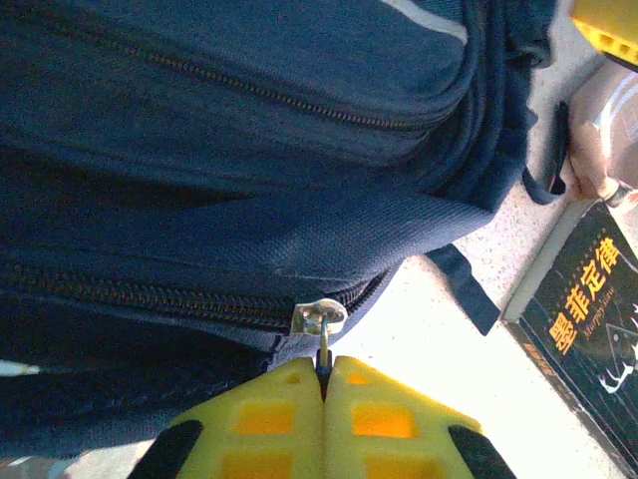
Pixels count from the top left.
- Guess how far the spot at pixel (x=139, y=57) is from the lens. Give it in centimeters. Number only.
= 12.5
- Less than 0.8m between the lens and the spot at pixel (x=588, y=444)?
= yes
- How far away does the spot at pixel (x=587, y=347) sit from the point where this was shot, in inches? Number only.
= 12.6
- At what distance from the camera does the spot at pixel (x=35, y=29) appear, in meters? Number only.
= 0.117
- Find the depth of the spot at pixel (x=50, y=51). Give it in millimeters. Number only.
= 120
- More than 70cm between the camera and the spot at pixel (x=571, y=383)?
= no
